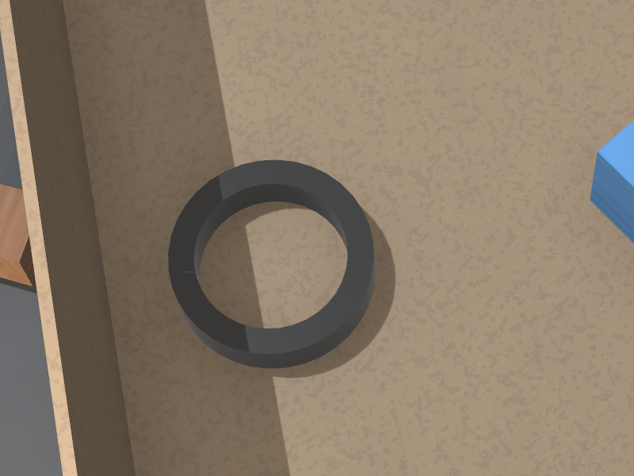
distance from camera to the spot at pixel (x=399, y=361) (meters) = 1.07
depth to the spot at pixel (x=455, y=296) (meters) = 1.08
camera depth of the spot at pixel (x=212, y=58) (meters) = 1.13
